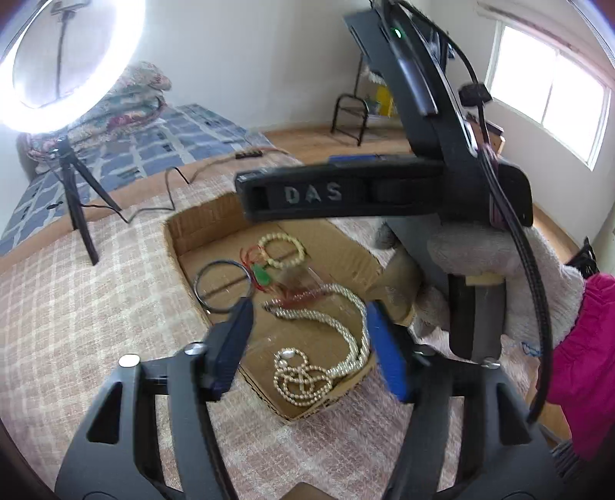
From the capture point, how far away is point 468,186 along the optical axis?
0.235 feet

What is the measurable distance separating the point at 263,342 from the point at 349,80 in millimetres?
2334

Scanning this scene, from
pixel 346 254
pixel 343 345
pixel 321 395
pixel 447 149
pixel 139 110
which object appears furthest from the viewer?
pixel 139 110

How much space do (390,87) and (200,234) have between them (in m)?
0.285

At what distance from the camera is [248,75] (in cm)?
132.9

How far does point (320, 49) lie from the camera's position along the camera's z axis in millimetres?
1461

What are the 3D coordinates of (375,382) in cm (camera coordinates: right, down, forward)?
(6.8, 14.1, 20.2)

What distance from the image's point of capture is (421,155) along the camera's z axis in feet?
0.268

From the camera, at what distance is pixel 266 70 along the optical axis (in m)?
1.375

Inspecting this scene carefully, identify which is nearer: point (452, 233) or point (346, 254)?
point (452, 233)

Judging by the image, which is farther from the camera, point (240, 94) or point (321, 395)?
point (240, 94)

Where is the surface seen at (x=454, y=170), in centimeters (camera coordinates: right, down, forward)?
(5.5, -2.7, 7.3)

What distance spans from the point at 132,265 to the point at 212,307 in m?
0.149

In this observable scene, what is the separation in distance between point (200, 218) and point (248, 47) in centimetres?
158.7

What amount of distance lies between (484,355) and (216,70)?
68.77 inches

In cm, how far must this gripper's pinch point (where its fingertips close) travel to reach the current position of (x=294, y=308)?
13.1

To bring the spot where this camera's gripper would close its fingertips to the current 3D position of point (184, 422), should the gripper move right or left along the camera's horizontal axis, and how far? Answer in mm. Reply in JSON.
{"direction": "left", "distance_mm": 30}

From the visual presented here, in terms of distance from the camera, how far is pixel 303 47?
1381 mm

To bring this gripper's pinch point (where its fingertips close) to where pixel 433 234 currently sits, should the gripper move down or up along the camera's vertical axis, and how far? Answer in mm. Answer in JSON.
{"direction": "up", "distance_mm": 38}

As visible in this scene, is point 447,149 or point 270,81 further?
point 270,81

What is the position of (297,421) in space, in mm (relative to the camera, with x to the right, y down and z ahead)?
(-10, 162, 170)

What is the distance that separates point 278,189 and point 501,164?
89 millimetres

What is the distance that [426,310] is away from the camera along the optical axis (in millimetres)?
119

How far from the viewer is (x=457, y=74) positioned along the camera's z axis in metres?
1.822

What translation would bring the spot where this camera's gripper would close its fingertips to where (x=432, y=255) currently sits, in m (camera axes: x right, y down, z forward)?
(0.054, -0.029, -0.038)

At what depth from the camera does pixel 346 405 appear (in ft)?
0.605

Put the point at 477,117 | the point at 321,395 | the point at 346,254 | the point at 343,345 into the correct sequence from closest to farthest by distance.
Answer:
the point at 321,395 < the point at 343,345 < the point at 346,254 < the point at 477,117
